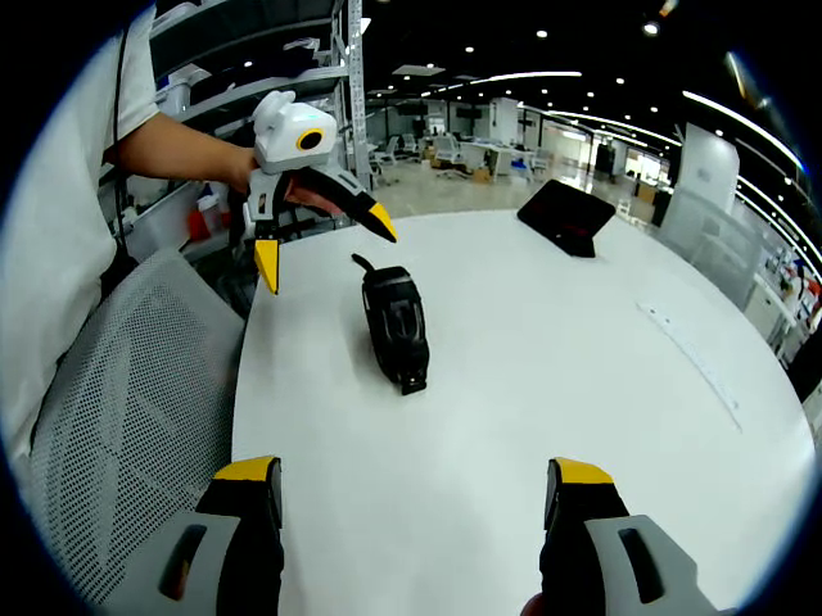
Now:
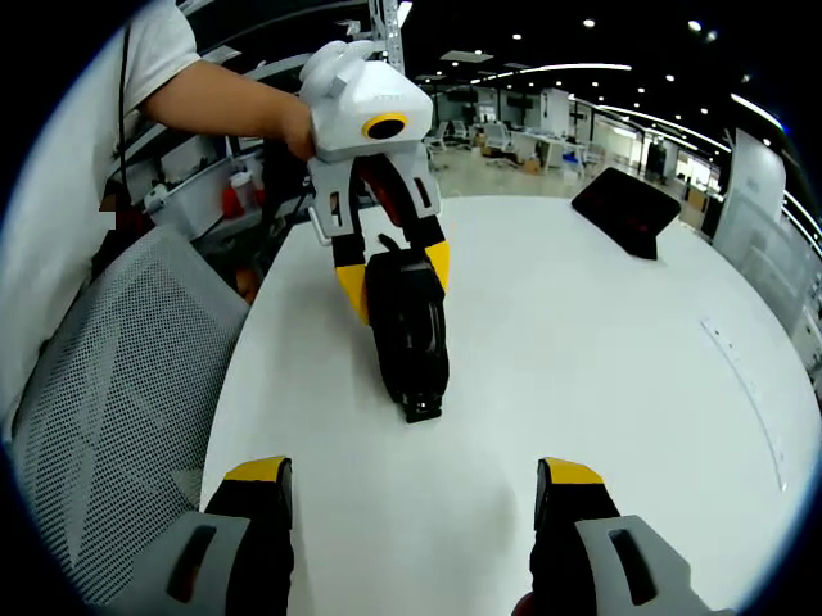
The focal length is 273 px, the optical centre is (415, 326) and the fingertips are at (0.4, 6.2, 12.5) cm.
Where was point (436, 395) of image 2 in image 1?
[421, 371]
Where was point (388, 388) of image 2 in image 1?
[386, 373]
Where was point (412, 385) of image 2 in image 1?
[406, 367]
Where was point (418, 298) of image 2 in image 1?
[403, 301]
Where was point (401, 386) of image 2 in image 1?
[397, 369]
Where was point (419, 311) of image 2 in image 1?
[406, 310]
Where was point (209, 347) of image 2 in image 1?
[216, 359]
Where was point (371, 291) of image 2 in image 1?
[370, 299]
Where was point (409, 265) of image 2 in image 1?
[391, 279]
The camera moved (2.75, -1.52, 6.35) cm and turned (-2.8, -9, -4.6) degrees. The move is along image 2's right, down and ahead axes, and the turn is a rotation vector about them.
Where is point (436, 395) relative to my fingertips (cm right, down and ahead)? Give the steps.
Same point in image 1: (421, 371)
Lens distortion: small
With the camera's turn undone = (421, 371) rotated by (2.8, 9, 4.6) degrees = (461, 360)
Disparity in y = 360 - 395 = -35 px
Pixels from centre = 360 - 326 = 34 px
Depth = (focal length * move down - pixels from centre * move ahead) / disparity = (273 * (-1.52) - 34 * 6.35) / (-35) = (-414.96 - 215.9) / (-35) = -630.86 / (-35) = 18.0 cm
Right of the camera = (x - centre x) * depth / focal length = (436 - 415) * 18.0 / 273 = 1.4 cm
Down from the camera = (y - centre y) * depth / focal length = (395 - 326) * 18.0 / 273 = 4.5 cm
From the fingertips = (right, down, depth) - fingertips = (1.4, 4.5, 18.0) - (0.4, 6.2, 12.5) = (1.0, -1.7, 5.5) cm
If I closed now, would that point be between the fingertips? no
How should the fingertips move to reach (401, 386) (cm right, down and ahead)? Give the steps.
Same point in image 1: (397, 369)
Lens distortion: small
With the camera's turn undone = (397, 369) rotated by (2.8, 9, 4.6) degrees = (437, 356)
Disparity in x = 437 - 401 = 36 px
Pixels from centre = 437 - 415 = 22 px
Depth = (focal length * move right - pixels from centre * move ahead) / disparity = (273 * 2.75 - 22 * 6.35) / 36 = (750.75 - 139.7) / 36 = 611.05 / 36 = 17.0 cm
Right of the camera = (x - centre x) * depth / focal length = (401 - 415) * 17.0 / 273 = -0.9 cm
Down from the camera = (y - centre y) * depth / focal length = (386 - 326) * 17.0 / 273 = 3.7 cm
From the fingertips = (right, down, depth) - fingertips = (-0.9, 3.7, 17.0) - (0.4, 6.2, 12.5) = (-1.3, -2.5, 4.5) cm
If I closed now, would that point be between the fingertips? no
